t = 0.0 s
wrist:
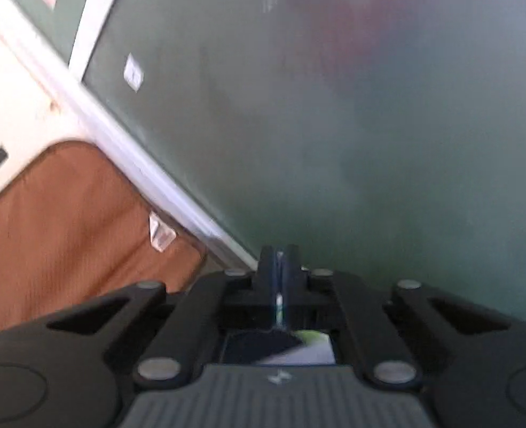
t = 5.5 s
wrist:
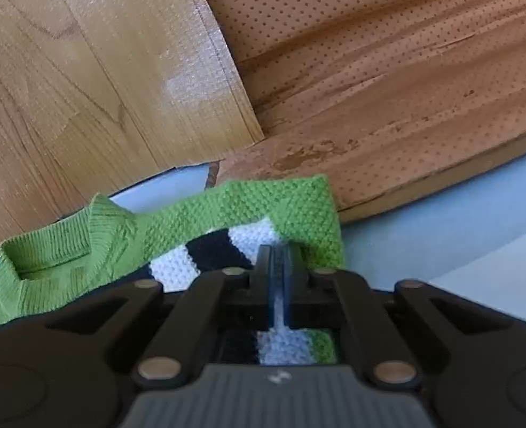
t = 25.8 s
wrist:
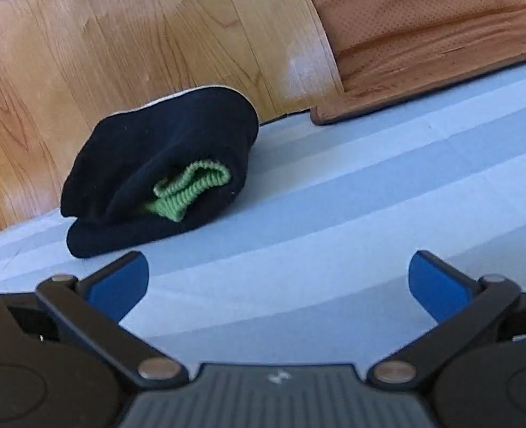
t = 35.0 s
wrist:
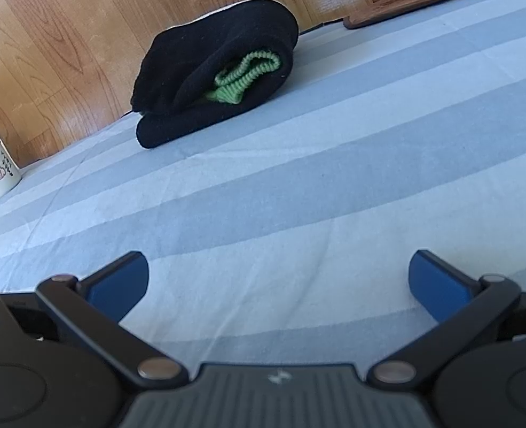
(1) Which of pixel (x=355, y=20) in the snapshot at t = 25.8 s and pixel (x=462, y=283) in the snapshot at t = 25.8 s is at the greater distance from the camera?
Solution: It's pixel (x=355, y=20) in the snapshot at t = 25.8 s.
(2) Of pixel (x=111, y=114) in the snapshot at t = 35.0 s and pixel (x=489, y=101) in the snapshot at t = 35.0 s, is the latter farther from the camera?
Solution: no
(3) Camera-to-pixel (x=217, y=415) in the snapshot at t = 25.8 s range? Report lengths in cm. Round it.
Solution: The camera is 5 cm from pixel (x=217, y=415) in the snapshot at t = 25.8 s.
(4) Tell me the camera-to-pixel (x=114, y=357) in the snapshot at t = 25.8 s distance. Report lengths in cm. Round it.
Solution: About 7 cm.
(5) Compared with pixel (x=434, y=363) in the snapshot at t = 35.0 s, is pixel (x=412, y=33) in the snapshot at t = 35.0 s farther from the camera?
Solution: yes
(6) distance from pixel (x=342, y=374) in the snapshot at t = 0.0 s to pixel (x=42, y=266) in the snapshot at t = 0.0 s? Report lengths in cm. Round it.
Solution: Roughly 39 cm in a straight line.
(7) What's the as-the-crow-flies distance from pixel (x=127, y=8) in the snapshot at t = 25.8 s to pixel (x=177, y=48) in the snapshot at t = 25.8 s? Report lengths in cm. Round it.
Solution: Looks like 8 cm.
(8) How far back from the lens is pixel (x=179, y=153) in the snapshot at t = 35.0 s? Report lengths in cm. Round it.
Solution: Close to 34 cm.
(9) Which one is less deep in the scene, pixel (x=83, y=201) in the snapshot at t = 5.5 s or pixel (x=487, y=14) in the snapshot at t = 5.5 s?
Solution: I'd say pixel (x=487, y=14) in the snapshot at t = 5.5 s.
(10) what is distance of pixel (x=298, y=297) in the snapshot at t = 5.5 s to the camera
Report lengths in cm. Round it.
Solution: Estimated at 9 cm.
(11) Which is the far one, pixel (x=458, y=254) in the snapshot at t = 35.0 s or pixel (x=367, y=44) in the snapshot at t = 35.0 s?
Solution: Pixel (x=367, y=44) in the snapshot at t = 35.0 s is deeper.
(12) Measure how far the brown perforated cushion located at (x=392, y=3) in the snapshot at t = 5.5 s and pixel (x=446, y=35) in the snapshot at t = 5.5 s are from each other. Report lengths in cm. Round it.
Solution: My estimate is 4 cm.
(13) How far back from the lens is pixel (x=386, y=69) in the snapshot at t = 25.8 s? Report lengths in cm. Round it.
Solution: 41 cm from the camera.
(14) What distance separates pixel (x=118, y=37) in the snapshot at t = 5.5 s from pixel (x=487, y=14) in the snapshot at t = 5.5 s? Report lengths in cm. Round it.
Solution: Somewhere around 23 cm.
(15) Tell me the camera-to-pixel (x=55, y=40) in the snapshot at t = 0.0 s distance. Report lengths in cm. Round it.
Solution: Approximately 32 cm.
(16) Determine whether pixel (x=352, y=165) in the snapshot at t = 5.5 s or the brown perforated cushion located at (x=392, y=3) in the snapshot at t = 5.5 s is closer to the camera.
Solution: Looks like pixel (x=352, y=165) in the snapshot at t = 5.5 s.
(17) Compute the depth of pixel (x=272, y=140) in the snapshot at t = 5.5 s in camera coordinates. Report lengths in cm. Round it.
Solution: I'd say 22 cm.
